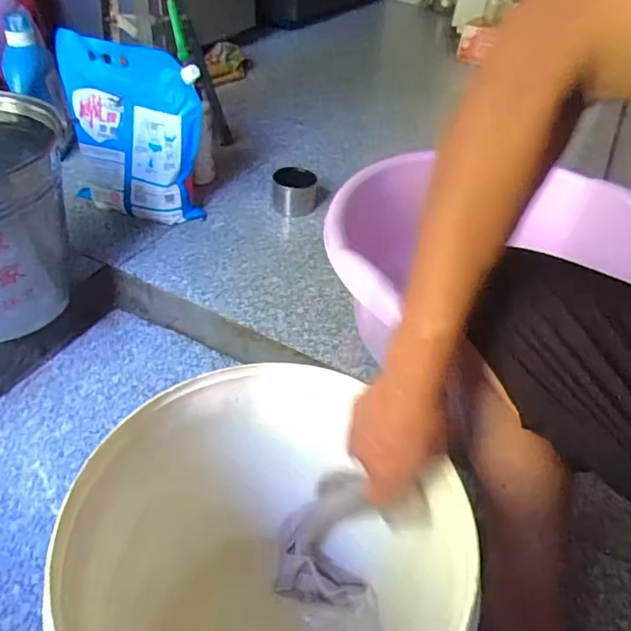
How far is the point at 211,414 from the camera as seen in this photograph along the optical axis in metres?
0.512

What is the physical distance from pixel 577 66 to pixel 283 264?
0.791 metres

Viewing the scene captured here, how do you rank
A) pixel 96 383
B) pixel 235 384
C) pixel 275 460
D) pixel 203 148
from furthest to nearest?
pixel 203 148 → pixel 96 383 → pixel 275 460 → pixel 235 384

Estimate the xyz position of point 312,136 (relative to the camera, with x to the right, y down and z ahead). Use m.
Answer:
(-0.007, -0.471, 1.400)

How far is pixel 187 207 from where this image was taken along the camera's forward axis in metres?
1.075

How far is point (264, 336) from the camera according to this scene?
0.908m

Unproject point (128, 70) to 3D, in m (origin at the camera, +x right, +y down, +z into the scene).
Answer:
(-0.329, -0.430, 0.932)

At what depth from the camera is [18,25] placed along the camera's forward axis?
42.87 inches

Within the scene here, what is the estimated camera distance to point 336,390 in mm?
510

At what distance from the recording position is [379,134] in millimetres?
1516

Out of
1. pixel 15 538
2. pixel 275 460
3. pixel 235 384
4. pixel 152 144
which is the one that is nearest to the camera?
pixel 235 384

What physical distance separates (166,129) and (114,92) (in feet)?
0.367

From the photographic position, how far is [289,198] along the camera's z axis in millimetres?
1109

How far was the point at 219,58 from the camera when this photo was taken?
66.88 inches

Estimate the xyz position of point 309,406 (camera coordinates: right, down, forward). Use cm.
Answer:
(-0.6, 9.1, 53.0)

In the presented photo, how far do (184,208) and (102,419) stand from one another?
449 mm

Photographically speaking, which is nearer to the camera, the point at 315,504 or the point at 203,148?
the point at 315,504

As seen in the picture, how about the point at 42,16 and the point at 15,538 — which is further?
the point at 42,16

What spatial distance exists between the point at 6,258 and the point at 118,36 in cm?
62.9

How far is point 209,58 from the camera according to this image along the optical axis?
171.7 centimetres

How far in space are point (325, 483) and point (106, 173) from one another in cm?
78.3

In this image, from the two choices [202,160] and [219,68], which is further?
[219,68]

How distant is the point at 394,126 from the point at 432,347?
1.311m
